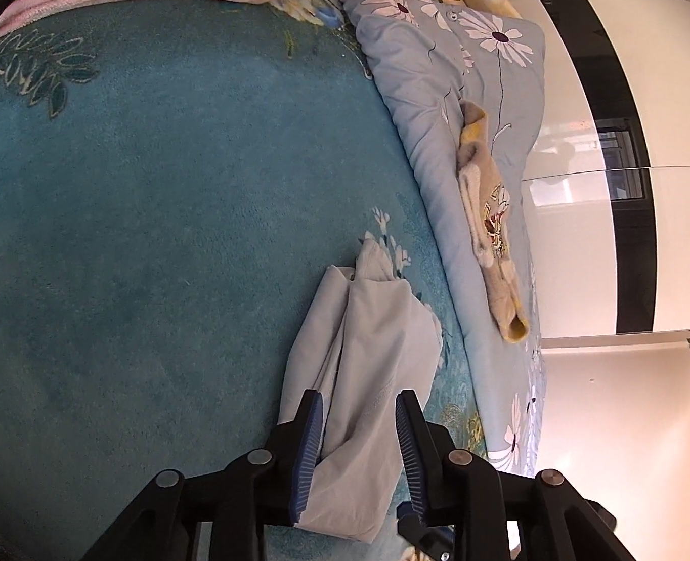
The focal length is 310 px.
**Question:** If you measured from the camera, would the surface at (606, 261) or the pale blue quilt at (442, 82) be closer?
**Answer:** the pale blue quilt at (442, 82)

**Question:** Can you see whether the surface at (555, 368) or the teal floral blanket at (123, 223) is farther from the camera?
**Answer:** the surface at (555, 368)

**Question:** Please compute the straight-line distance between the teal floral blanket at (123, 223) and the pale blue quilt at (442, 82).
**Answer:** 51.9 cm

**Question:** Which sits closer to the camera, the surface at (175, 357) or the surface at (129, 414), in this frame?
**Answer:** the surface at (129, 414)

**Question:** What's the z-distance of the surface at (216, 493) from the camera?
**Answer:** 6.2 cm

**Question:** How far away from the viewer does the surface at (497, 459) sit?
**Answer:** 57.9 cm

